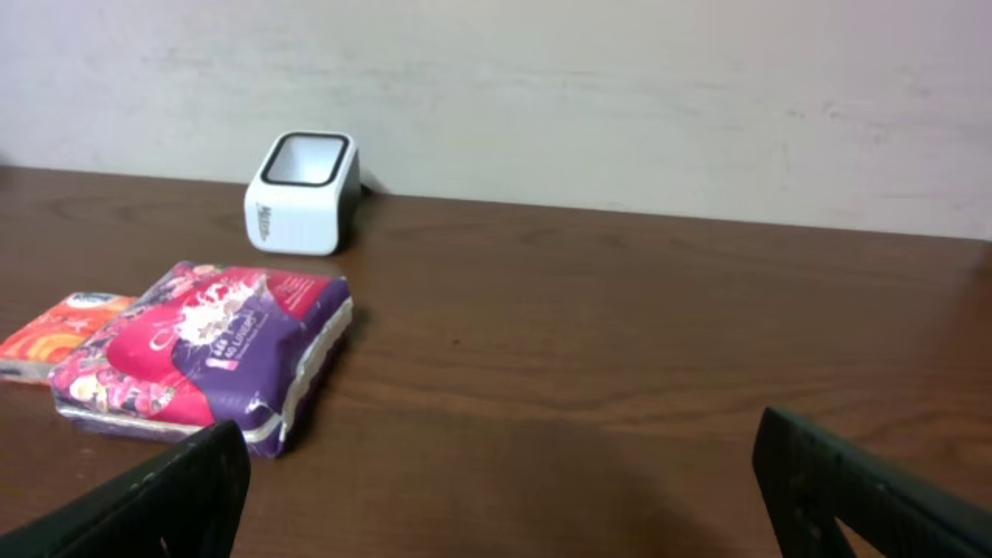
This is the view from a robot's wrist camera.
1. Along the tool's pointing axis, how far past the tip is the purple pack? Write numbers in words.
one hundred sixty-one millimetres
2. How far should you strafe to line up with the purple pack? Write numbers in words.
one hundred fifty-six millimetres to the left
